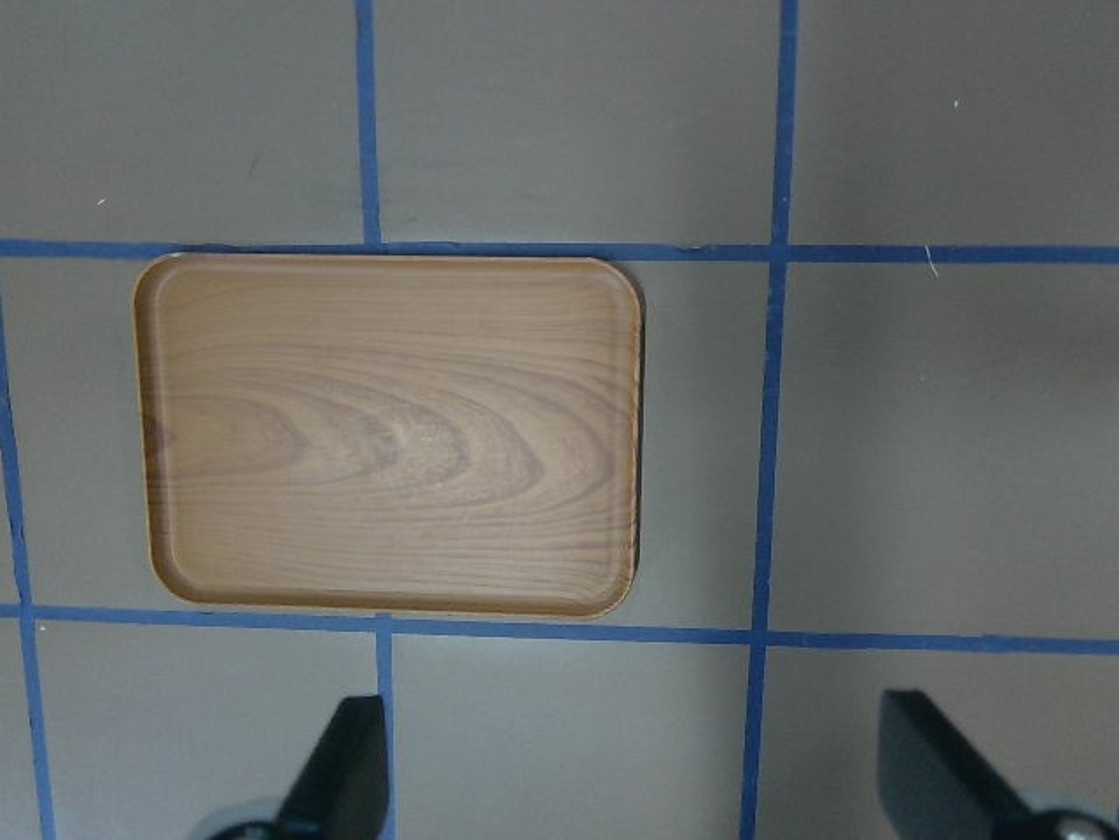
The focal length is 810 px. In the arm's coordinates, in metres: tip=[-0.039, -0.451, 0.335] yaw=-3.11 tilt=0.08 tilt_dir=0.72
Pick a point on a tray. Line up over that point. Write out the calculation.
Tray: at (382, 433)
Going straight down, the gripper lands at: (618, 431)
Error right in the picture ≈ -0.145 m
Error up in the picture ≈ -0.001 m
Picture right, in the arm's axes = (cos(yaw), sin(yaw)) = (cos(-3.11), sin(-3.11)) = (-1.000, -0.032)
Picture up, in the arm's axes = (-sin(yaw), cos(yaw)) = (0.032, -1.000)
Move = error right × picture right + error up × picture up = -0.145 × (-1.000, -0.032) + (-0.001) × (0.032, -1.000) = (0.145, 0.006) m
Target = tip + move = (-0.039, -0.451) + (0.145, 0.006) = (0.106, -0.445) m
Length of the move = √(0.145² + 0.006²) = 0.145 m
Already lined up (within 0.02 m)? 0.145 ≥ 0.02, so no
